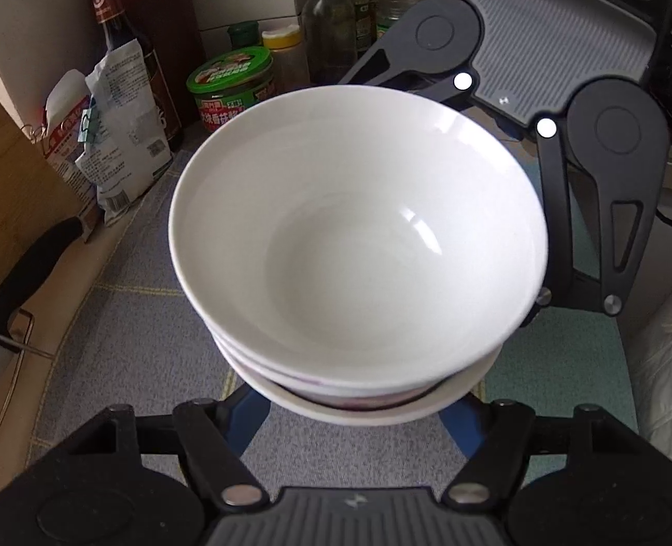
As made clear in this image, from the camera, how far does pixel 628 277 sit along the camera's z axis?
0.344 ft

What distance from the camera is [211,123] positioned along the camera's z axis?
0.406 metres

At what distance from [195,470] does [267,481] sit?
0.149 m

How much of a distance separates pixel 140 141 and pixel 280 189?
0.981ft

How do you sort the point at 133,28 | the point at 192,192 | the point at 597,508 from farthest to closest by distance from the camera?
the point at 133,28 > the point at 192,192 > the point at 597,508

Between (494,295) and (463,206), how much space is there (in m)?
0.037

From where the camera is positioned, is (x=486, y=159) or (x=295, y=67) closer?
(x=486, y=159)

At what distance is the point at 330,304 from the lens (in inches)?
5.27

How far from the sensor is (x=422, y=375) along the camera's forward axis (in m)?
0.081

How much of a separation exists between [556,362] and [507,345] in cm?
3.7

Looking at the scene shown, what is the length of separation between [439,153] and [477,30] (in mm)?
58

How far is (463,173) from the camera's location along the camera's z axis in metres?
0.125

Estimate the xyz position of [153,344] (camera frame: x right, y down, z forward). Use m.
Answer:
(-0.135, 0.051, 0.260)

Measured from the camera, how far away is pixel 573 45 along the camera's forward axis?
103 mm

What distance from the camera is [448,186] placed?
0.430 feet

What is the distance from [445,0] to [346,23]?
34.9cm

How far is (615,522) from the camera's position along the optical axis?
1.59 inches

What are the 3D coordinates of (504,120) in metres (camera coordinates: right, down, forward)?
(0.062, -0.058, 0.128)

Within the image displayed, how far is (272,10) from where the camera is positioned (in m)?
0.420

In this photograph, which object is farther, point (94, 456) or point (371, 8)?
point (371, 8)

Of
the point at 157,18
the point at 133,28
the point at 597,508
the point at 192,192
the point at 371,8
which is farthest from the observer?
the point at 371,8

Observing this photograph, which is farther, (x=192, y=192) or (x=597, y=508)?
(x=192, y=192)

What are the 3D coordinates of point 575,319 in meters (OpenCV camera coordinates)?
(0.170, 0.032, 0.237)
